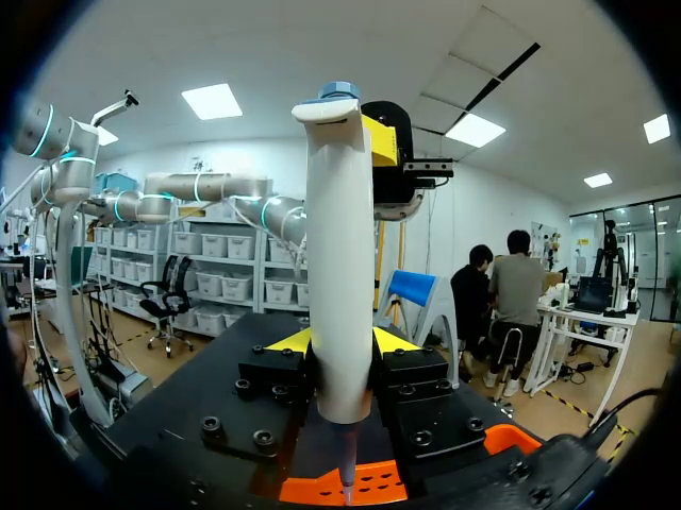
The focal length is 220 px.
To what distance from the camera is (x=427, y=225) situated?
2881 mm

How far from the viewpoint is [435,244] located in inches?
113.68

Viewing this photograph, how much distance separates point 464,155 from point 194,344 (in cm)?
424.9

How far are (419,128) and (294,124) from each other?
153.2cm

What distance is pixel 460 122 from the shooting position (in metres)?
1.99

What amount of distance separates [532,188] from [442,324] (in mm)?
3346

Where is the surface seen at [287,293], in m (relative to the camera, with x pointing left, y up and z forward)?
(0.566, -0.440, 2.149)

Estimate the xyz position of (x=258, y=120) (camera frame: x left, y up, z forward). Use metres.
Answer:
(1.069, 1.585, 2.287)

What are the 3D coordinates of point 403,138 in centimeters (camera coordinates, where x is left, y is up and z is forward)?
(-5.8, 10.9, 19.6)

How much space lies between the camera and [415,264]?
9.287 ft

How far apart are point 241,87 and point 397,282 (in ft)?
7.58

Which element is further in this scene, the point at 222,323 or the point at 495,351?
the point at 222,323

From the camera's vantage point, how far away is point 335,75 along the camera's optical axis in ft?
5.13

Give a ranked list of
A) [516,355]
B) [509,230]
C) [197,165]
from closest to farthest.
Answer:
[516,355] → [197,165] → [509,230]

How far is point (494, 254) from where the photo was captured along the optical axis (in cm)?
301.3

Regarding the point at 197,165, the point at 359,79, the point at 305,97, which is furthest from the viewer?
the point at 197,165

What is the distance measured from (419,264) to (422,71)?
2.27 metres

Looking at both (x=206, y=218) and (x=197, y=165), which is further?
(x=197, y=165)

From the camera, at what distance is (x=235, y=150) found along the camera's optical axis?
2.66 m

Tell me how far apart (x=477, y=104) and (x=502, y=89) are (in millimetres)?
371

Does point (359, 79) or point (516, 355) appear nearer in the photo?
point (516, 355)

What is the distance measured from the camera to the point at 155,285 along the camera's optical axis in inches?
67.06

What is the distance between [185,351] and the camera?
1.65 meters
